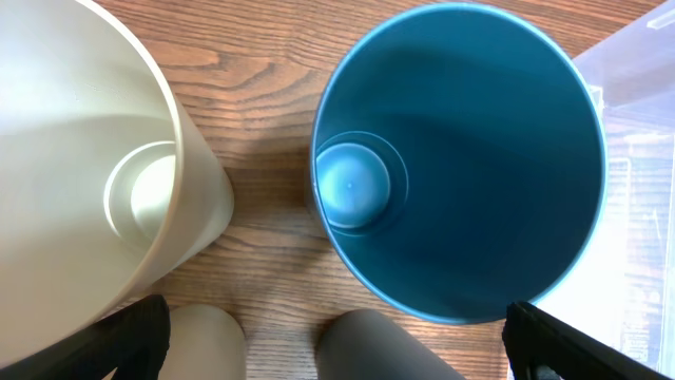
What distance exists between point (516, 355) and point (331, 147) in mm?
172

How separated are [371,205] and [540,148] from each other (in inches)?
5.11

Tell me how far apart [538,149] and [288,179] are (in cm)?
16.7

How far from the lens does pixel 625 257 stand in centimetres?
29.7

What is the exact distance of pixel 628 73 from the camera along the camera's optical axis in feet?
0.82

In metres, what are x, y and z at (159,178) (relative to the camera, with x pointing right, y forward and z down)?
(-0.114, 0.216, -0.008)

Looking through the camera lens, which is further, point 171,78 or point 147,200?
point 171,78

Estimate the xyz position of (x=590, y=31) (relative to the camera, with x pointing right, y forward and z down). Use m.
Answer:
(0.221, 0.299, -0.141)

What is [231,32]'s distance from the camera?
0.810 ft

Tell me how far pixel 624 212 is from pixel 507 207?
9.61 inches

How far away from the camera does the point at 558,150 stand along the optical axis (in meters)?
0.12

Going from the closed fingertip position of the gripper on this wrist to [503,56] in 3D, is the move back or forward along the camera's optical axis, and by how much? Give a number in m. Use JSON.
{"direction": "forward", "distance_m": 0.020}

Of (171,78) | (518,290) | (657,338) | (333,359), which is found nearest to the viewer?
(518,290)

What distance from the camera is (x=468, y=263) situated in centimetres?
13.8

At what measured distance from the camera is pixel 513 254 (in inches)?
4.86

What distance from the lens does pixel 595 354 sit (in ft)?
0.21

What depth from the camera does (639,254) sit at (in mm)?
300

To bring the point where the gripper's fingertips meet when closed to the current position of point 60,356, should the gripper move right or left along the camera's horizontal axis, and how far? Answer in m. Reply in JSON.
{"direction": "left", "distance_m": 0.049}

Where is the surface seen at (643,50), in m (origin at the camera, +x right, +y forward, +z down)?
(0.194, 0.217, -0.090)

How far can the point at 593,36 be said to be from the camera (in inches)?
11.80

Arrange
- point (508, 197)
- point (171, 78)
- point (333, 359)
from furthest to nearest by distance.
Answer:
1. point (171, 78)
2. point (333, 359)
3. point (508, 197)

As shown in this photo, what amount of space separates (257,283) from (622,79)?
313mm

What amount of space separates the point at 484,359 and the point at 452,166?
0.19 metres

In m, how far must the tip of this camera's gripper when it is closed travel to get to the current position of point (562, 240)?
0.08

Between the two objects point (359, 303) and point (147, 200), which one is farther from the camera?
point (359, 303)

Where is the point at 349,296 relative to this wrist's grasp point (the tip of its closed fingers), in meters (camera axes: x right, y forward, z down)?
(0.008, 0.161, 0.045)

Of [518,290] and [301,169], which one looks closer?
[518,290]
